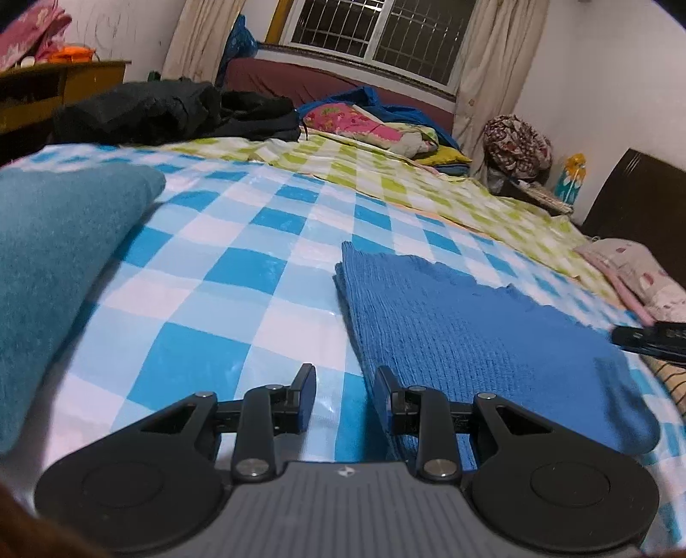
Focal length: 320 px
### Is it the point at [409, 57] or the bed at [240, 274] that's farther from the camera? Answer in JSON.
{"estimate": "point at [409, 57]"}

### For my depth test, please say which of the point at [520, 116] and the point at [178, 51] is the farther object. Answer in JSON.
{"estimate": "point at [520, 116]"}

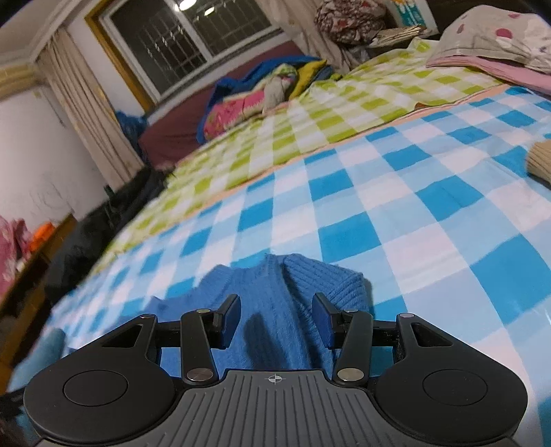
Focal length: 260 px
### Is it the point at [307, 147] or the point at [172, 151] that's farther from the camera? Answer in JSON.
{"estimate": "point at [172, 151]"}

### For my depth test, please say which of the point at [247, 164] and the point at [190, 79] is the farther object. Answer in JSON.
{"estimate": "point at [190, 79]"}

